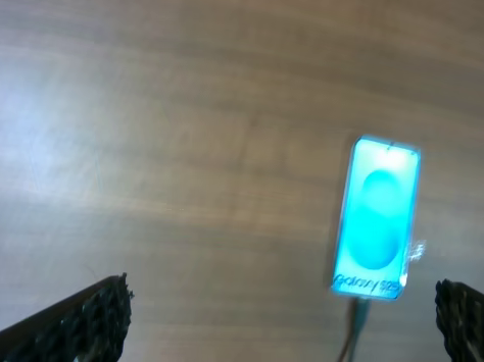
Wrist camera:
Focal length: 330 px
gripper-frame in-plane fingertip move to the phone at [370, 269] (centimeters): 7.5 right, 13.9 down
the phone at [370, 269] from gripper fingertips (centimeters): 23.1
